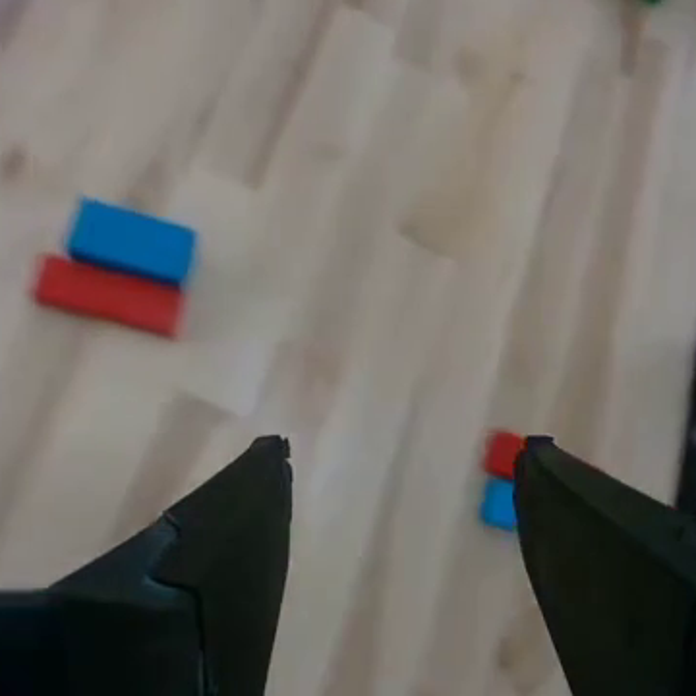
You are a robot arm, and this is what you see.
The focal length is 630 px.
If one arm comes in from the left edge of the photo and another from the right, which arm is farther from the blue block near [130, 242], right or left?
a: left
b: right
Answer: b: right
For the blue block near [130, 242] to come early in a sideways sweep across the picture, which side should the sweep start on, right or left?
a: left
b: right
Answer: a: left
